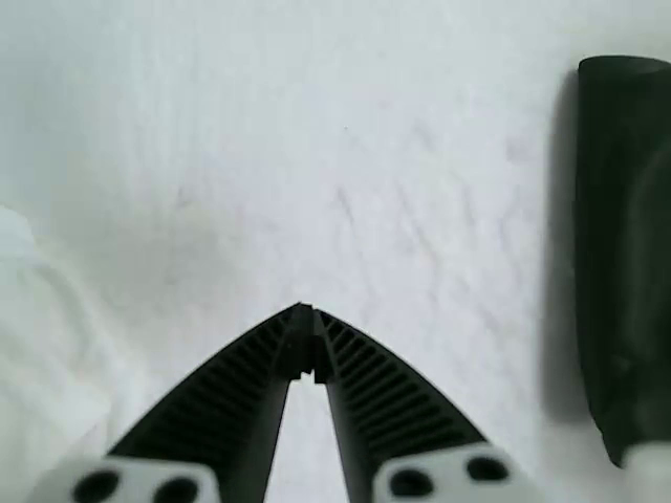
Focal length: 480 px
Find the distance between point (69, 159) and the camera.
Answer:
around 19.4 centimeters
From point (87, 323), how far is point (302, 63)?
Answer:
around 13.5 centimeters
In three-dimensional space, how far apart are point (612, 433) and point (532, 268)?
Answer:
around 6.6 centimeters
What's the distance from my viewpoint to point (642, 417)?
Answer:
around 17.0 centimeters
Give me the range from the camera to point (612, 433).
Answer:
around 17.6 centimeters
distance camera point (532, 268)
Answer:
around 18.8 centimeters
